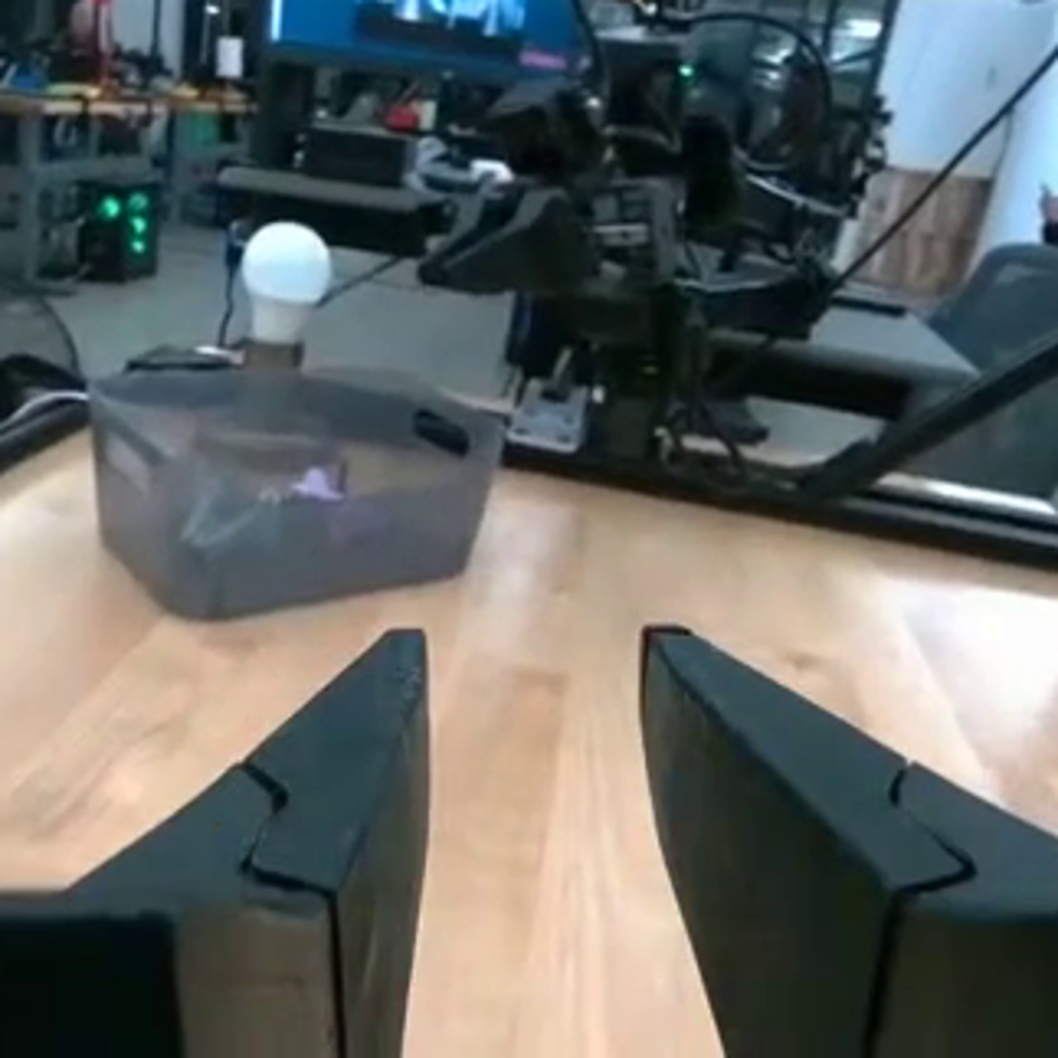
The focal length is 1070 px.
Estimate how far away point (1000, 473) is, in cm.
116.8
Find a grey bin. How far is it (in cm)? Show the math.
Pixel: (325, 506)
Edges: (96, 494), (486, 494)
Apparent size = 486 - 96 = 390 px
Physical size ≈ 19.7 cm
Distance = focal length × physical size / apparent size = 1070 × 19.7 / 390 = 54.0 cm
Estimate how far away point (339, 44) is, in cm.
108.5
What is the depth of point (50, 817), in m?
0.350
